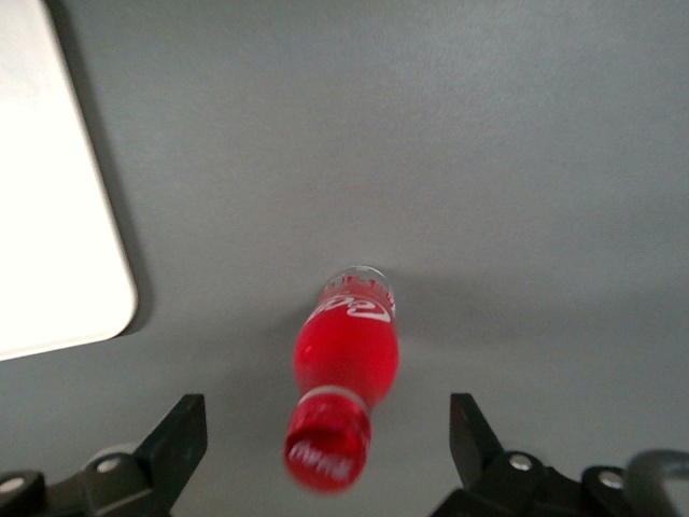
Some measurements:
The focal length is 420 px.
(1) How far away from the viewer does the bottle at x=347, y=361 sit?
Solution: 160 millimetres
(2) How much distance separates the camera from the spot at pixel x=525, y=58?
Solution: 266 millimetres
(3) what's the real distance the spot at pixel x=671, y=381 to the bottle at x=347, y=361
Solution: 277 millimetres
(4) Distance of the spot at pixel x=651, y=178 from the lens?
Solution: 275 millimetres
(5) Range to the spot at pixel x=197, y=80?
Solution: 278 millimetres
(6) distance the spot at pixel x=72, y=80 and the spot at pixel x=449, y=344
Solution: 321 millimetres
